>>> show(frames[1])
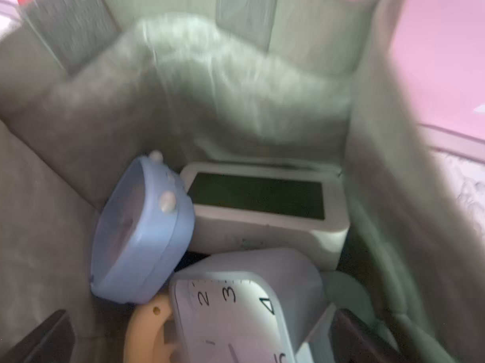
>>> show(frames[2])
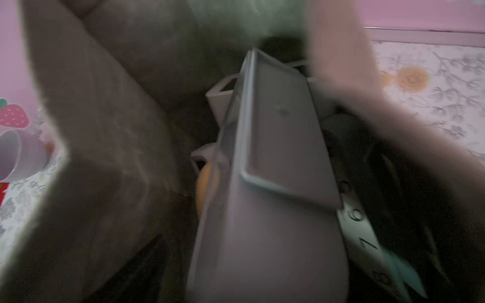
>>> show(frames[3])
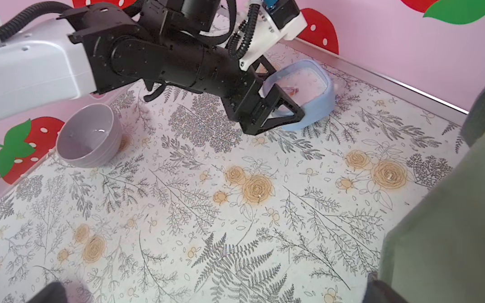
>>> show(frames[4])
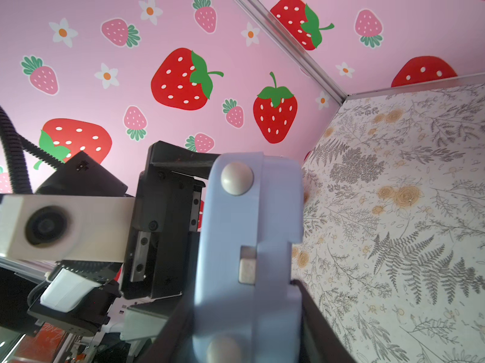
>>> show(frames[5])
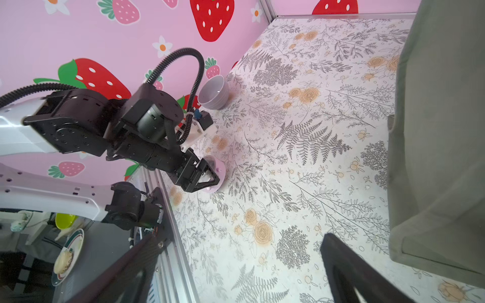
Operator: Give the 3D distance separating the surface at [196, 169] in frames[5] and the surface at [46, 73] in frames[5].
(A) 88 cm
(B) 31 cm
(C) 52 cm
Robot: C
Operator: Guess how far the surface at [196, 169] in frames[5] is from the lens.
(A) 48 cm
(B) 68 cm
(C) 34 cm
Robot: C
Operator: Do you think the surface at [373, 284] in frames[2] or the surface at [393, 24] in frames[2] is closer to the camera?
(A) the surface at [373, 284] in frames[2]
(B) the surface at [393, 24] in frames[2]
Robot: A
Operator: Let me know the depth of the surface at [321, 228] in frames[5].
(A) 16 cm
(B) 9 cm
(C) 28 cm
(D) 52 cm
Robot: C
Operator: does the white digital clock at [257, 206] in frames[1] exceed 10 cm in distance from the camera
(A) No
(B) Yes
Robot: B
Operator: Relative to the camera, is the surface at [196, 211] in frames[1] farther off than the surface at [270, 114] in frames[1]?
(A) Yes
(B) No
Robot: A
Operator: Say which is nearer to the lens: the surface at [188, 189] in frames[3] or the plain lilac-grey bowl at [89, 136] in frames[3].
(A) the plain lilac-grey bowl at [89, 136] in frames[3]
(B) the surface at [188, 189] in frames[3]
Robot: B
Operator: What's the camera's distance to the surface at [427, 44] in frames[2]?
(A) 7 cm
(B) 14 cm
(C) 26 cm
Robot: C
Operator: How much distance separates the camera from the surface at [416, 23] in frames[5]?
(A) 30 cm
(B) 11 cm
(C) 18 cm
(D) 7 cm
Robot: C
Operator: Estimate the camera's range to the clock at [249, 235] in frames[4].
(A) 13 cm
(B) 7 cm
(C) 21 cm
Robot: B
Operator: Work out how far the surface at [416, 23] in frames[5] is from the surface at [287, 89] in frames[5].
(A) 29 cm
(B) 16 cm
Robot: A
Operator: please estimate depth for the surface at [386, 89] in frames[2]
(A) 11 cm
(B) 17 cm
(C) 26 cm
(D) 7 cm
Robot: C
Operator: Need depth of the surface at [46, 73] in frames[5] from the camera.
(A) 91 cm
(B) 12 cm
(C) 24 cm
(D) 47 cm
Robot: D
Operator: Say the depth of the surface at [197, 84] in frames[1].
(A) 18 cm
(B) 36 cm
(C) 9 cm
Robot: A
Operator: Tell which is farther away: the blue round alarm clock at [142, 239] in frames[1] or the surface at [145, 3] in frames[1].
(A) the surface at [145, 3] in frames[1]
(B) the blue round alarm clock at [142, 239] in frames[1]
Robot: B
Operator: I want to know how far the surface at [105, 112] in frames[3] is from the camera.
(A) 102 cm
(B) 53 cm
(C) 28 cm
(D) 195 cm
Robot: B
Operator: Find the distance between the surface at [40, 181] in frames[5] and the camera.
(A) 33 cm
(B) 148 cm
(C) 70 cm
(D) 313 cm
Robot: A
